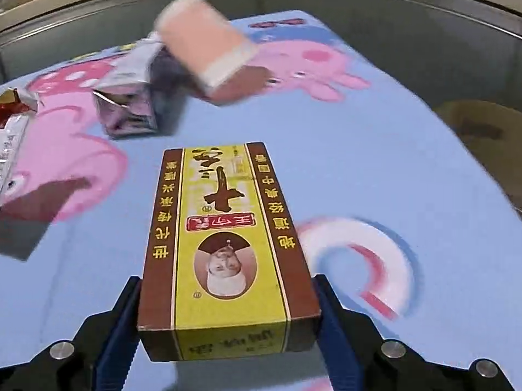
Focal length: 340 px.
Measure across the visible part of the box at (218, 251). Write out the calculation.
True size ≈ 5.8 cm
Edges: (146, 258), (299, 245)
Size in the image = √((299 − 146)² + (258 − 245)²) = 154 px
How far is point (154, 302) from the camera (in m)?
0.105
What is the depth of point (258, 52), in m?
0.366
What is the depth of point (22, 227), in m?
0.202
